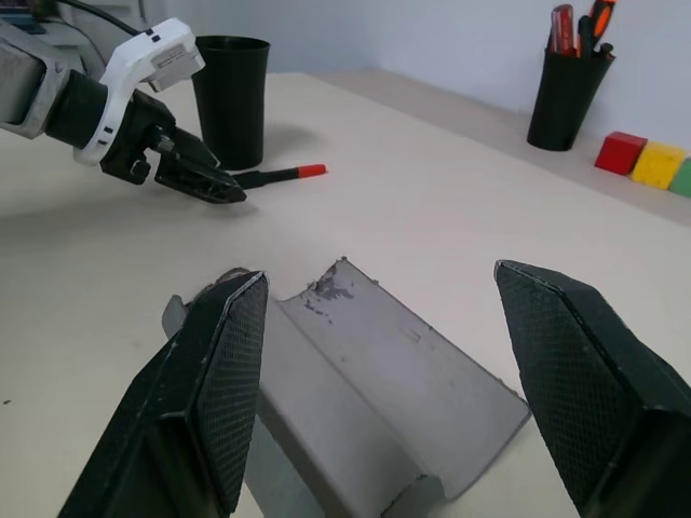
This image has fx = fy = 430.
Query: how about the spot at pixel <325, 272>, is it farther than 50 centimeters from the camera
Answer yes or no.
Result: No.
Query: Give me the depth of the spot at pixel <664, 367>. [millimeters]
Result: About 62 millimeters.
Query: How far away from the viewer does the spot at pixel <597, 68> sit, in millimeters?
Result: About 507 millimeters.
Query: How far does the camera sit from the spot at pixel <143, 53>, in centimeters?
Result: About 28.9 centimeters.
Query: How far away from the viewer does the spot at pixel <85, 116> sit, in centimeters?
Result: About 28.5 centimeters.
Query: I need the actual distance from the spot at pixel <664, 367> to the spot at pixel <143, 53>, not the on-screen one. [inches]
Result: About 13.0 inches.
